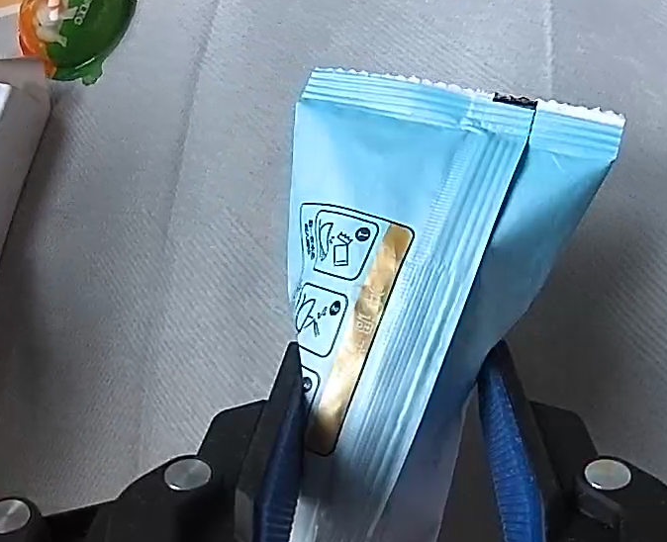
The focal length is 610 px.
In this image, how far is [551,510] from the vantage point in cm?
7.2

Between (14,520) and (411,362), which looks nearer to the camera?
(14,520)

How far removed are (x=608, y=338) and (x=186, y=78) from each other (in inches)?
6.36

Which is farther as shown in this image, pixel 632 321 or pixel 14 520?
pixel 632 321

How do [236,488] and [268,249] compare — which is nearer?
[236,488]

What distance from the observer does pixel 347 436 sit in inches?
4.11

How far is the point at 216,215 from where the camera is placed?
18.8cm

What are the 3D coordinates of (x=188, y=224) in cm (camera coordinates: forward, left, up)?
(19.0, 4.6, 1.4)

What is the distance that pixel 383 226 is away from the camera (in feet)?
0.365

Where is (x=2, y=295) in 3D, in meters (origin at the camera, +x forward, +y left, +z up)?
(0.210, 0.128, -0.012)

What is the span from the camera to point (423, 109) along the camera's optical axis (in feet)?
0.382

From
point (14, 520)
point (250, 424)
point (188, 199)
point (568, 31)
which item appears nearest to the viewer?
point (14, 520)

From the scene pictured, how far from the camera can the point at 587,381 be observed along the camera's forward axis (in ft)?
0.482

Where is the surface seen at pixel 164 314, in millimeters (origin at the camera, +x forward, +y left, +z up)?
(187, 53, -14)

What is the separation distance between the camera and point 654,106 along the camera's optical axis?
6.06 inches

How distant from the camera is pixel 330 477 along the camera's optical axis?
0.104 meters

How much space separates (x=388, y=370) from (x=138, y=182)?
0.131 m

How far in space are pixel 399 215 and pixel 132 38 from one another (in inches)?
6.37

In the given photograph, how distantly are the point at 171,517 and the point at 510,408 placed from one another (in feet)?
0.183

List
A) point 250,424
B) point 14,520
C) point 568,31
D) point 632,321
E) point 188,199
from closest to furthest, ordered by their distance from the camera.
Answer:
point 14,520 < point 250,424 < point 632,321 < point 568,31 < point 188,199

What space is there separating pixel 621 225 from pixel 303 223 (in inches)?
3.52

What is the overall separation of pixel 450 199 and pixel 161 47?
0.151 meters

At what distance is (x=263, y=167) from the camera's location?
186 millimetres
